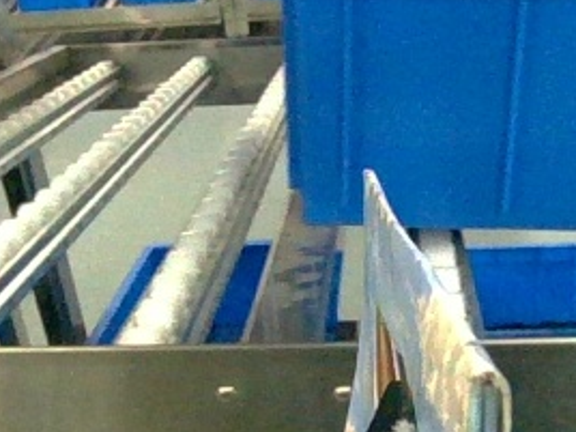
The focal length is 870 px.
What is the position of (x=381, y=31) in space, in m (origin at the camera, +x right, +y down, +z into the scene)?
(0.058, -0.113, 0.530)

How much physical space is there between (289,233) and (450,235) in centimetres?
11.0

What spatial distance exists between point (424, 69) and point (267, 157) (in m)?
0.338

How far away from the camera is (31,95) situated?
3.937 ft

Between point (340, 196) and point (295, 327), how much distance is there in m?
0.136

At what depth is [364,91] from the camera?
550mm

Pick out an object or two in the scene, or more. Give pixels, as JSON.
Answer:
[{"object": "conveyor", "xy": [61, 426]}]

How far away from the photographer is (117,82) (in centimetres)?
130.4

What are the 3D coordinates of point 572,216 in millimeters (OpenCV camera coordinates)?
(187, 0, 560)

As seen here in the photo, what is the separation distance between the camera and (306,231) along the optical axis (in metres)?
0.585

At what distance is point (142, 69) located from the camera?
130.6cm

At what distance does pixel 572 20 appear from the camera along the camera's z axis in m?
0.511

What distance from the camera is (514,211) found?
0.565m

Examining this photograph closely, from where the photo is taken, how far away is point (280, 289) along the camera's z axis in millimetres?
512
